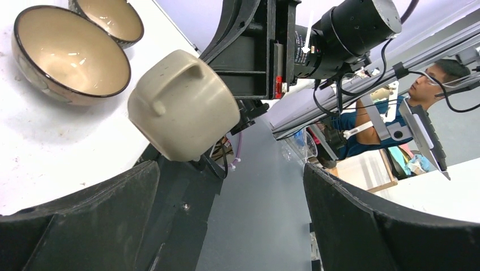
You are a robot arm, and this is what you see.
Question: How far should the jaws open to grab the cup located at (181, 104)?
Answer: Roughly 0.056 m.

